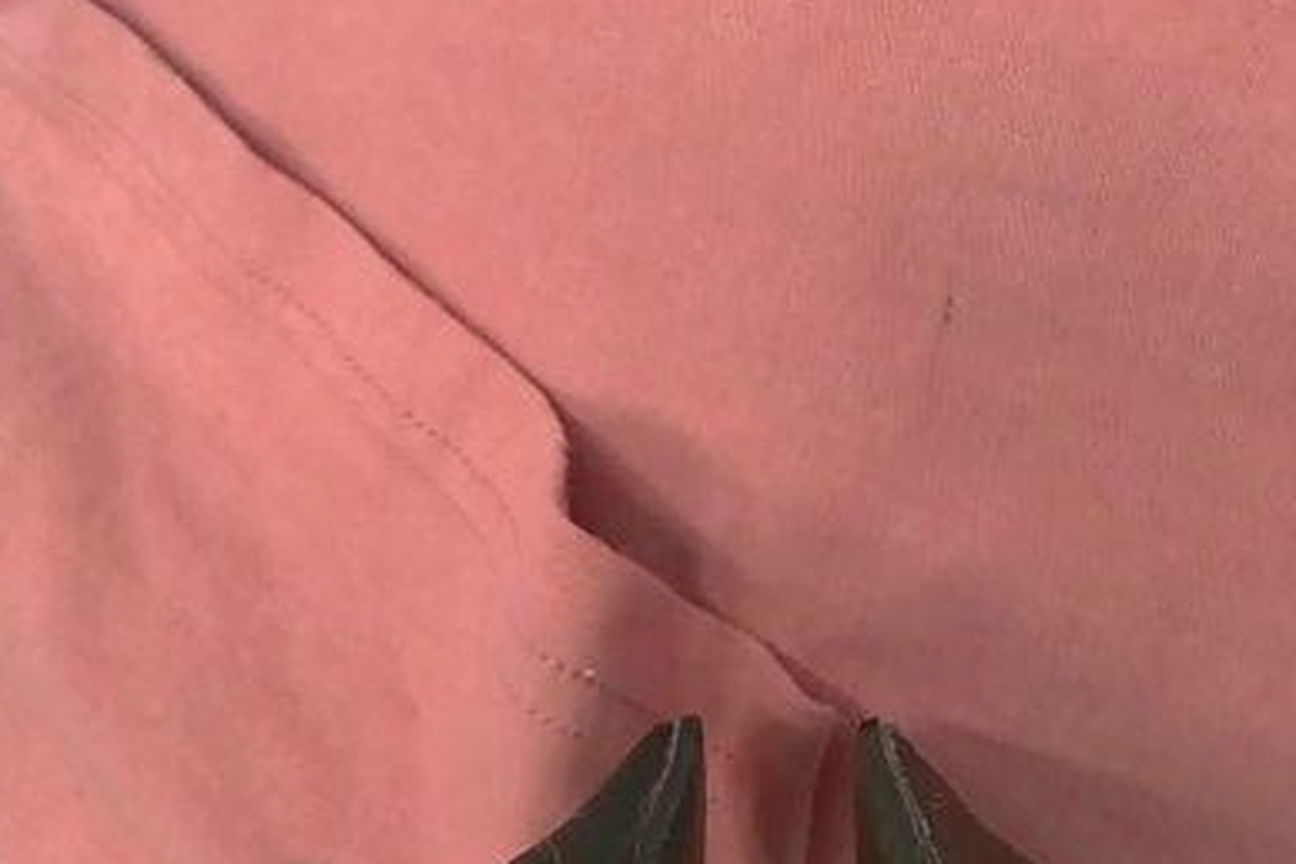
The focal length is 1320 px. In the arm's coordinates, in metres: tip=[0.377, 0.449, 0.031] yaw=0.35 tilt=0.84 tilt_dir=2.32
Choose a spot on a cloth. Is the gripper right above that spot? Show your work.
Cloth: at (1143, 282)
Going straight down, the gripper lands at: (809, 736)
Offset right in the picture ≈ 0.038 m
Offset up in the picture ≈ 0.052 m
Picture right, in the arm's axes = (cos(yaw), sin(yaw)) = (cos(0.35), sin(0.35)) = (0.939, 0.343)
Picture up, in the arm's axes = (-sin(yaw), cos(yaw)) = (-0.343, 0.939)
Move = offset right × picture right + offset up × picture up = 0.038 × (0.939, 0.343) + 0.052 × (-0.343, 0.939) = (0.018, 0.062) m
New position = tip + move = (0.377, 0.449) + (0.018, 0.062) = (0.395, 0.511) m
Distance to move = √(0.018² + 0.062²) = 0.065 m
Lined up (within 0.02 m)? 0.065 ≥ 0.02, so no
